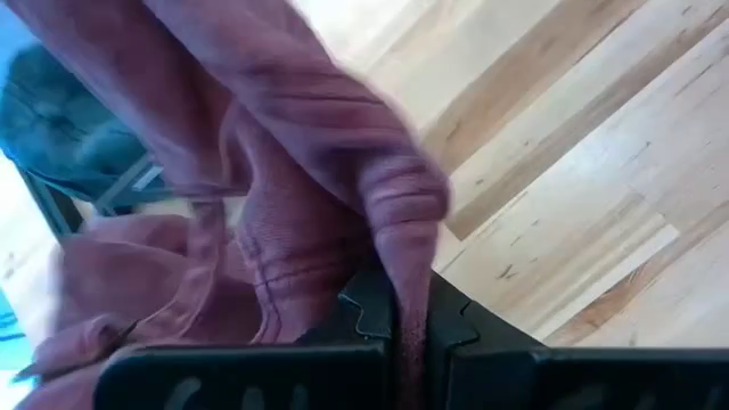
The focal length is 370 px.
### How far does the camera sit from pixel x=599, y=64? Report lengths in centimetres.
26.7

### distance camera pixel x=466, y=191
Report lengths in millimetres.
286

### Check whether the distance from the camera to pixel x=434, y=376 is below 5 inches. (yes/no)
Yes.

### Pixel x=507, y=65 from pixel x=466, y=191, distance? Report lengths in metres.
0.103

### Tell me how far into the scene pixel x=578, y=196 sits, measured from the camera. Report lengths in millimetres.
265

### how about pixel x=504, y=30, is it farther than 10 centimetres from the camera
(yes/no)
Yes.

